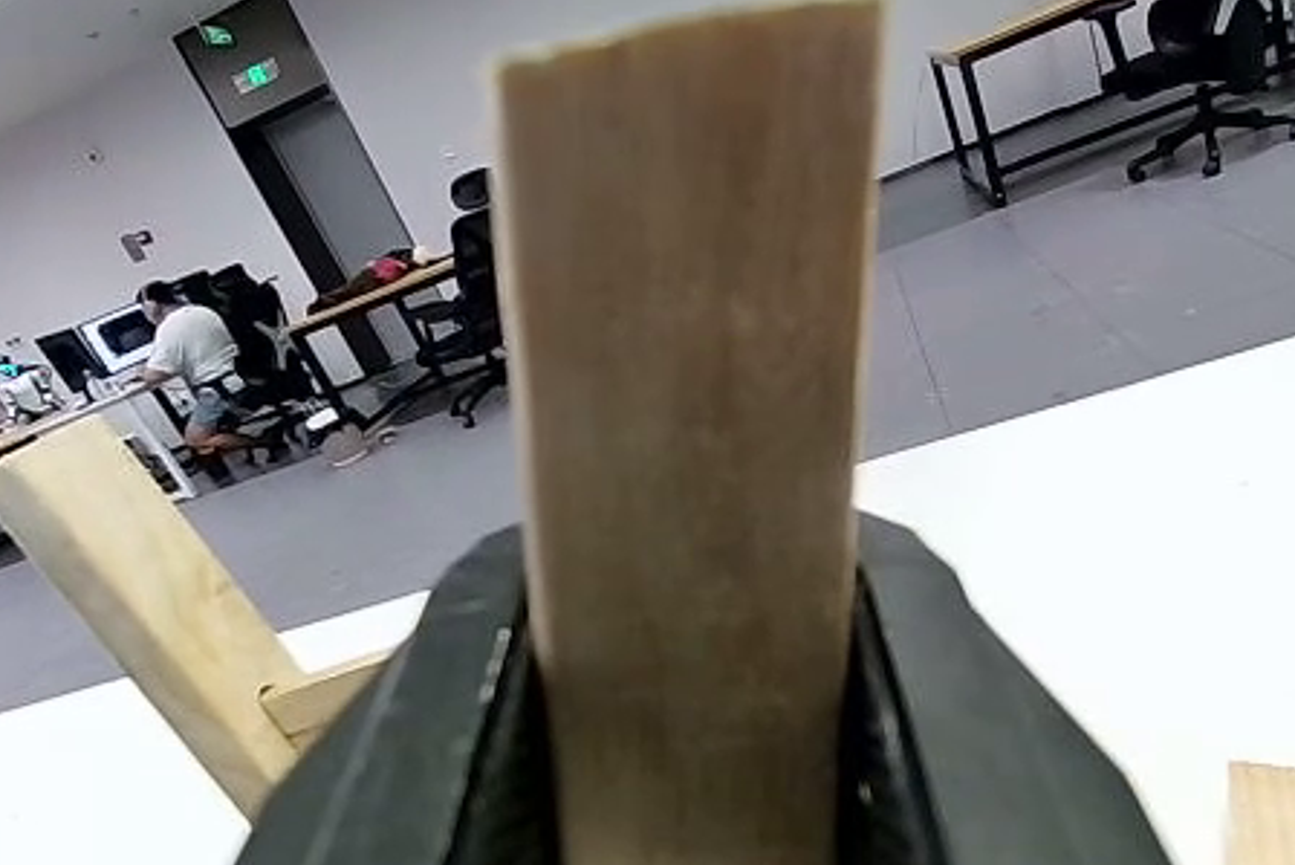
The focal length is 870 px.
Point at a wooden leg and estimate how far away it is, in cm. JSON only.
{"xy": [686, 229], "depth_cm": 5.8}
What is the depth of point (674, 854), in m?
0.07
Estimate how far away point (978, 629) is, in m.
0.07
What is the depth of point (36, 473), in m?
0.23
